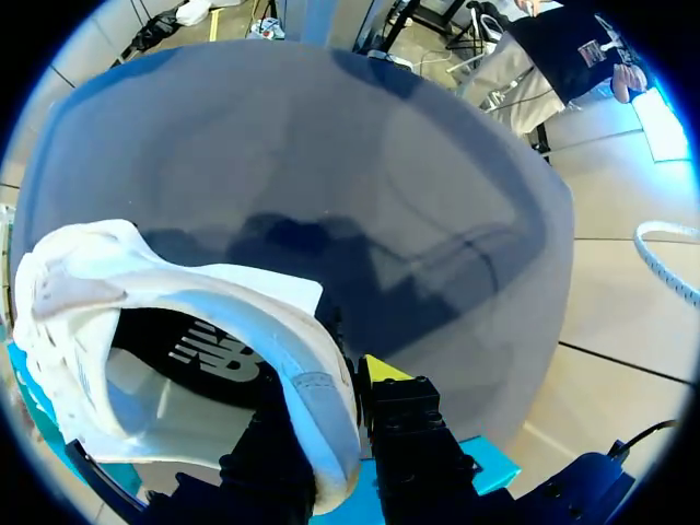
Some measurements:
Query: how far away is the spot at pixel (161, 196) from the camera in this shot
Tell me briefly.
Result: From where the picture was taken, the spot at pixel (161, 196) is about 20.7 centimeters away.
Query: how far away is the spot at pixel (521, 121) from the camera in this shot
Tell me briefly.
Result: From where the picture was taken, the spot at pixel (521, 121) is about 68.1 centimeters away.
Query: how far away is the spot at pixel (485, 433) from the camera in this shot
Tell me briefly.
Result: From where the picture was taken, the spot at pixel (485, 433) is about 34.9 centimeters away.
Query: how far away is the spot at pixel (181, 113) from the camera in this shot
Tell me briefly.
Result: From where the picture was taken, the spot at pixel (181, 113) is about 20.1 centimeters away.
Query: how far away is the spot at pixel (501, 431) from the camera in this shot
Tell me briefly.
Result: From where the picture was taken, the spot at pixel (501, 431) is about 36.7 centimeters away.
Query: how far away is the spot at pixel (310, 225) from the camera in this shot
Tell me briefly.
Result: From where the picture was taken, the spot at pixel (310, 225) is about 25.0 centimeters away.
